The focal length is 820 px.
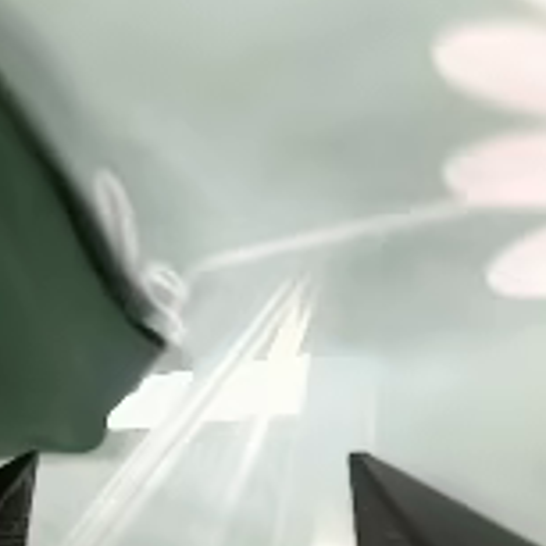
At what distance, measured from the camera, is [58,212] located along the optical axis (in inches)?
8.44

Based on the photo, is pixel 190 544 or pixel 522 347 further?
pixel 190 544

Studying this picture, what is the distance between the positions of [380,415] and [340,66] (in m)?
0.091

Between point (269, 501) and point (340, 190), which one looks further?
point (269, 501)

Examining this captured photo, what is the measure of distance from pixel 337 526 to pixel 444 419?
0.193 feet

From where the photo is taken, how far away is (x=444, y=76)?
157mm

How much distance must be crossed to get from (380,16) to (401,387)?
0.294 ft

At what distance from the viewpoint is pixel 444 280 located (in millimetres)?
182

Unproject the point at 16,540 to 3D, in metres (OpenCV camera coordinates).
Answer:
(-0.056, 0.058, 0.170)

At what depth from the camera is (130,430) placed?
25.8 centimetres

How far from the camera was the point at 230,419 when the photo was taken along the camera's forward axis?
23.5 cm

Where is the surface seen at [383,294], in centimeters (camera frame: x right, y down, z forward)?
(2.5, 0.5, 19.0)

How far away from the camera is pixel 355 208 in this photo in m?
0.180

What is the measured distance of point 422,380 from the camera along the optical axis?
0.654 feet

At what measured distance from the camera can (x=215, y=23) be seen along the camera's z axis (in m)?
0.167

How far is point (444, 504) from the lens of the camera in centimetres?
16.2

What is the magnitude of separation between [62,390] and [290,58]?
0.467 feet

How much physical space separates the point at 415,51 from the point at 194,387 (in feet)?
0.384

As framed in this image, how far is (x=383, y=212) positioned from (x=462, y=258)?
0.062 ft

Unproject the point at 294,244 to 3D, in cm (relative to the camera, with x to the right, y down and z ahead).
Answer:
(0.5, -0.7, 19.2)
